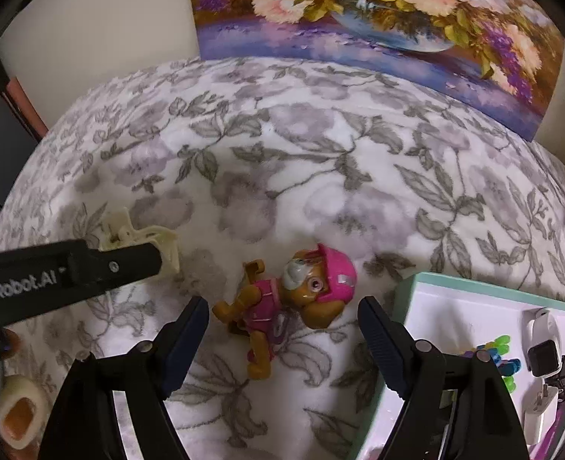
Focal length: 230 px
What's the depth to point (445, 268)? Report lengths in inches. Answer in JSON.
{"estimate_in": 5}
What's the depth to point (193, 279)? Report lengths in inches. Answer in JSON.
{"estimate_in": 6}
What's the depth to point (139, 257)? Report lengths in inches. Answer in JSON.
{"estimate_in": 4}
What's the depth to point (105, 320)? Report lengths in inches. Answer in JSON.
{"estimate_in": 5}
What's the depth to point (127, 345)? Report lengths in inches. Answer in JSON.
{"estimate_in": 5}
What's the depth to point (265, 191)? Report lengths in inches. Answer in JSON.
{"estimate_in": 7}
